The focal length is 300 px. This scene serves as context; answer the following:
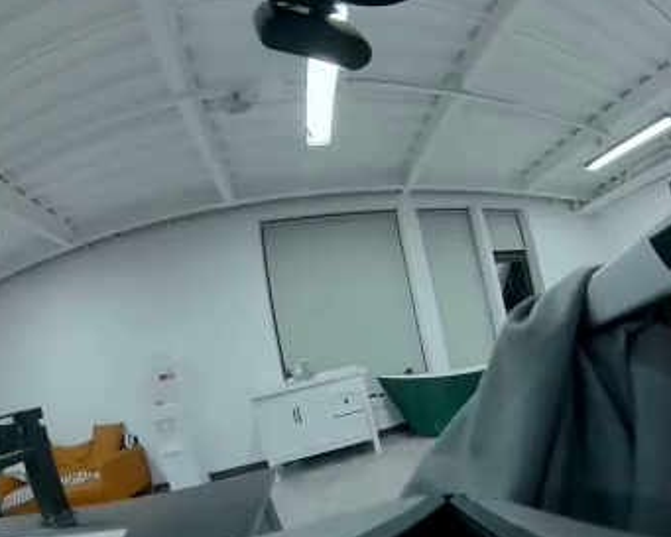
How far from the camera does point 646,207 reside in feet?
9.031

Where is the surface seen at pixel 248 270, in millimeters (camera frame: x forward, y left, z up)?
(3286, 899, -4)

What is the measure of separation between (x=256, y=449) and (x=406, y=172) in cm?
332.7

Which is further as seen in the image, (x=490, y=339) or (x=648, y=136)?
(x=490, y=339)

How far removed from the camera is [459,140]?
9.516 ft

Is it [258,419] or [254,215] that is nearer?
[258,419]

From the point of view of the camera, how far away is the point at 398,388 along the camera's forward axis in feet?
7.895

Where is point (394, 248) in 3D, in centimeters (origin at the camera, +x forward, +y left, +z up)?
(353.0, -67.4, 24.4)

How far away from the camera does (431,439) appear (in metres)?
2.250

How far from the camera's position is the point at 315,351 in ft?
10.261

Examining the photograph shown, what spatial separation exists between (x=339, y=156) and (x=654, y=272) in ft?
10.534

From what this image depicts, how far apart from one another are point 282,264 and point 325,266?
18.15 inches

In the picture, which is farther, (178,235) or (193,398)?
(178,235)

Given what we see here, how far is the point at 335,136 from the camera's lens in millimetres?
2814

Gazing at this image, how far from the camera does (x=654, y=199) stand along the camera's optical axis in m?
2.630

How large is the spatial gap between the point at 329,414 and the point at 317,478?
0.552 m

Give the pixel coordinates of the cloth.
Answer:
(612, 423)

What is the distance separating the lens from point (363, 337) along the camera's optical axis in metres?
3.199
